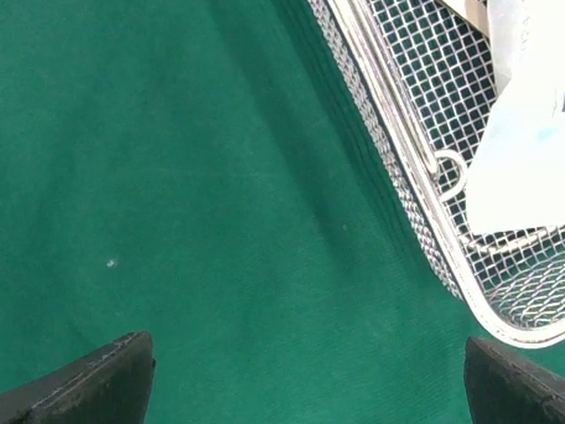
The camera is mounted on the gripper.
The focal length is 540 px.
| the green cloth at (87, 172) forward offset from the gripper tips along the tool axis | 10.6 centimeters. |
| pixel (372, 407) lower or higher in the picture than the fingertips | Lower. |
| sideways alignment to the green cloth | Left: 9.8 centimeters. |
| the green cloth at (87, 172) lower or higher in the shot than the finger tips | Higher. |
